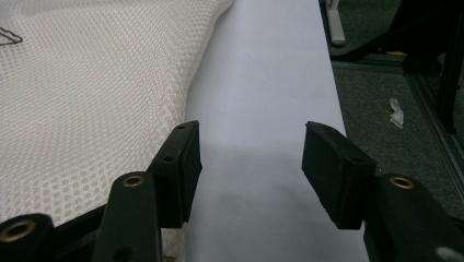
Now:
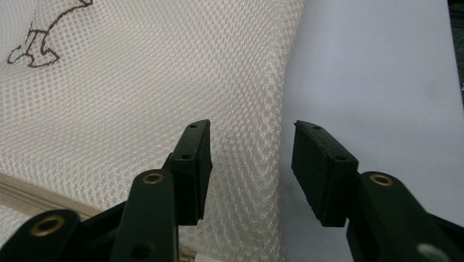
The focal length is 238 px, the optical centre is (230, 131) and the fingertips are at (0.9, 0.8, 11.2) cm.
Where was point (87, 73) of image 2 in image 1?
[8, 101]
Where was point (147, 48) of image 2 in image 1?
[72, 76]
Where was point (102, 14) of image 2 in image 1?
[31, 50]
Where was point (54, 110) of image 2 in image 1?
out of view
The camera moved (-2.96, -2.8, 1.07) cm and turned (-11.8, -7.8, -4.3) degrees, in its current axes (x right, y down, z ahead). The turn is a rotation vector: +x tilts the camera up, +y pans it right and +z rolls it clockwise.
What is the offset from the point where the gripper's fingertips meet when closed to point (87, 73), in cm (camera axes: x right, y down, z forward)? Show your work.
Same point in image 1: (8, 101)
Lens distortion: small
With the camera's turn undone = (8, 101) rotated by (11.8, 7.8, 4.3) degrees = (57, 40)
Disparity in y = 40 - 73 = -33 px
Pixels from centre = 40 - 131 = -91 px
Depth = (focal length · move down - pixels from centre · move ahead) / disparity = (238 · (-2.8) - (-91) · 1.07) / (-33) = (-666.4 - (-97.37)) / (-33) = -569.03 / (-33) = 17.2 cm
Right of the camera ≈ -10.5 cm
Down from the camera ≈ -4.2 cm
From the fingertips = (right, down, depth) - fingertips = (-10.5, -4.2, 17.2) - (0.9, 0.8, 11.2) = (-11.4, -5.0, 6.0) cm
Between the fingers? no
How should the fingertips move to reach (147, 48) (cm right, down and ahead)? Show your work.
Same point in image 1: (72, 76)
Lens distortion: small
With the camera's turn undone = (72, 76) rotated by (11.8, 7.8, 4.3) degrees = (112, 17)
Disparity in x = 112 - 147 = -35 px
Pixels from centre = 112 - 230 = -118 px
Depth = (focal length · move right - pixels from centre · move ahead) / disparity = (238 · (-2.96) - (-118) · 1.07) / (-35) = (-704.48 - (-126.26)) / (-35) = -578.22 / (-35) = 16.5 cm
Right of the camera = (x - centre x) · depth / focal length = (147 - 230) · 16.5 / 238 = -5.8 cm
Down from the camera = (y - centre y) · depth / focal length = (48 - 131) · 16.5 / 238 = -5.8 cm
From the fingertips = (right, down, depth) - fingertips = (-5.8, -5.8, 16.5) - (0.9, 0.8, 11.2) = (-6.7, -6.6, 5.3) cm
Between the fingers? no
